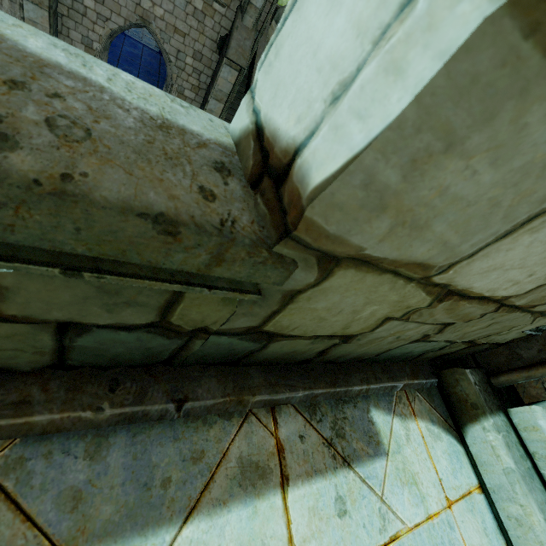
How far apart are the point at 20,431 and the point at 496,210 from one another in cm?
129

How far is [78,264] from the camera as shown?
0.46 metres

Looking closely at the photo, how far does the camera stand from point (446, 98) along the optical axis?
33 cm

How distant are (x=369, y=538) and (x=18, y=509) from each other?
50.2 inches

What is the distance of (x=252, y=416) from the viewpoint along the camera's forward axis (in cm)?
116

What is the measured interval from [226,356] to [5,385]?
2.09 feet

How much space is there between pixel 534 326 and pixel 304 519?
5.25 ft

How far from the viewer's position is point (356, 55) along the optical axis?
1.42 ft

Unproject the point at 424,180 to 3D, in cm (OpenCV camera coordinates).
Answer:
(23, -14, 41)

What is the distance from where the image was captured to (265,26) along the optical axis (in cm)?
1161

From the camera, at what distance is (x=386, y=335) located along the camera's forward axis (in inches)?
46.3

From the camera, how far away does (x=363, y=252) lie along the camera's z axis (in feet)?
1.79

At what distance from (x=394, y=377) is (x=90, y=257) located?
5.93ft

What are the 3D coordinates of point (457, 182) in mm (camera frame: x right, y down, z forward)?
(289, -142, 427)

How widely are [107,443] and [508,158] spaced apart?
1219 millimetres

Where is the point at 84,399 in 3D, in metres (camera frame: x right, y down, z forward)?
(-0.59, 0.40, 0.86)

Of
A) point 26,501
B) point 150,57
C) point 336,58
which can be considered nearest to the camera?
point 336,58

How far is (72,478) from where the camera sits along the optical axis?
0.79m

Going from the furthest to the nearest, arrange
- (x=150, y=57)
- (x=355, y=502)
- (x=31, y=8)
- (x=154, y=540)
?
(x=150, y=57)
(x=31, y=8)
(x=355, y=502)
(x=154, y=540)

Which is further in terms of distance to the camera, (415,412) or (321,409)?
(415,412)

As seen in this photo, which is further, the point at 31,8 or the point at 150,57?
the point at 150,57

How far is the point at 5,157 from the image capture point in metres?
0.35
